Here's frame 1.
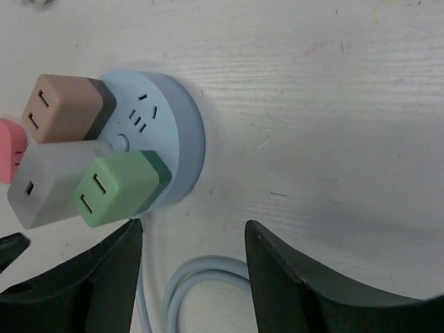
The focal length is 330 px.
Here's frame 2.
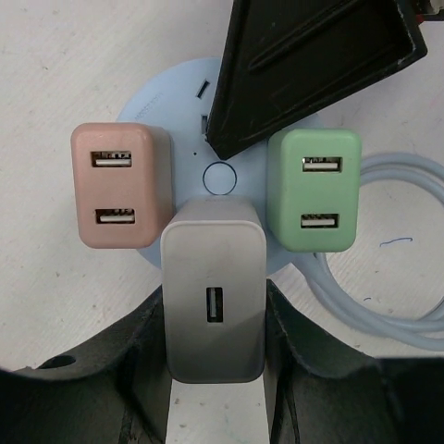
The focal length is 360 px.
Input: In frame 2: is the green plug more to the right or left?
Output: Right
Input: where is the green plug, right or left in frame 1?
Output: Left
